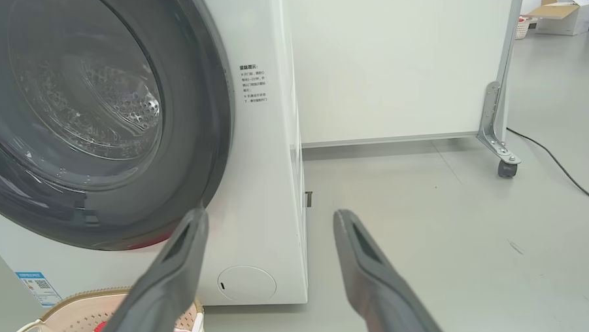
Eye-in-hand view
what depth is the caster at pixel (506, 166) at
888 millimeters
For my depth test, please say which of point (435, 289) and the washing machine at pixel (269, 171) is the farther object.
point (435, 289)
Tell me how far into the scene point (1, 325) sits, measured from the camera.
561 millimeters
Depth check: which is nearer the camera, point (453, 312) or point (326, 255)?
point (453, 312)
